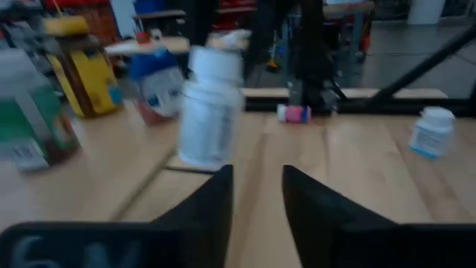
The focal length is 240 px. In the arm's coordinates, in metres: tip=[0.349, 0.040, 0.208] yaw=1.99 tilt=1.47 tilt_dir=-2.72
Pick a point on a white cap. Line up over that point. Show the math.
White cap: at (217, 63)
Spot straight below the gripper: below the image
Offset right in the image ≈ -0.024 m
Offset up in the image ≈ 0.092 m
Image right, in the arm's axes = (cos(yaw), sin(yaw)) = (cos(1.99), sin(1.99)) = (-0.407, 0.913)
Image up, in the arm's axes = (-sin(yaw), cos(yaw)) = (-0.913, -0.407)
Move = offset right · image right + offset up · image up = -0.024 · (-0.407, 0.913) + 0.092 · (-0.913, -0.407) = (-0.074, -0.059) m
New position = tip + move = (0.349, 0.040) + (-0.074, -0.059) = (0.275, -0.019) m
Distance to move = √((-0.074)² + (-0.059)²) = 0.095 m
Already lined up (within 0.02 m)? 0.095 ≥ 0.02, so no
